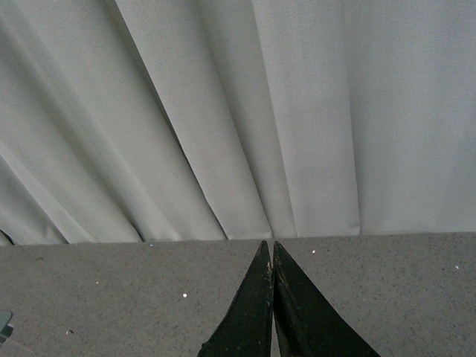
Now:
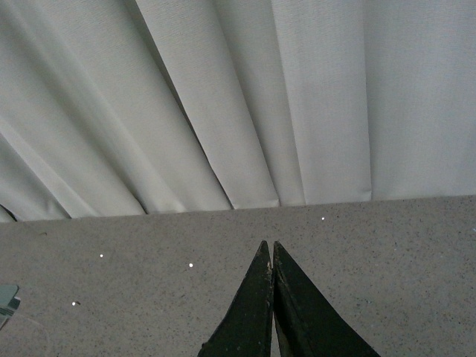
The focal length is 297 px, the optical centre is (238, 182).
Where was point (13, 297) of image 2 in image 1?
[6, 324]
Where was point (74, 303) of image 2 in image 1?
[67, 332]
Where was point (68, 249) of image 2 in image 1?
[64, 275]
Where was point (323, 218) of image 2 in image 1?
[313, 251]
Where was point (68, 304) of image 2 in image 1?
[61, 333]
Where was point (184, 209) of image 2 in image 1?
[180, 238]
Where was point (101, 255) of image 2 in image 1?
[97, 282]
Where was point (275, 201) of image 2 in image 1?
[268, 233]
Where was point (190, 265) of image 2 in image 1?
[184, 295]
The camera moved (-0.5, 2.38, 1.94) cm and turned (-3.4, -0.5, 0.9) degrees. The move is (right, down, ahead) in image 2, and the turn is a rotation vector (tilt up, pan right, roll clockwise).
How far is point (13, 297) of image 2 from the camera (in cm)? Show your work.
Same point in image 1: (6, 324)
Lens distortion: small
With the camera's turn undone = (6, 324) rotated by (3.4, 0.5, -0.9) degrees = (18, 306)
Disparity in y = 306 - 297 = 9 px, too small to triangulate
Estimated depth: about 52.5 cm
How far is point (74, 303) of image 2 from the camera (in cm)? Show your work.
Same point in image 1: (67, 332)
Lens distortion: small
With the camera's turn undone = (67, 332) rotated by (3.4, 0.5, -0.9) degrees = (77, 312)
Disparity in y = 312 - 303 = 9 px, too small to triangulate
Estimated depth: about 47.3 cm
